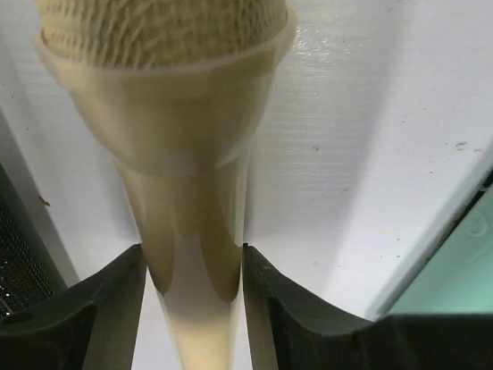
- Compute the depth of the cream microphone near (180, 169) in camera coordinates. (in inches) Number only.
= 3.3
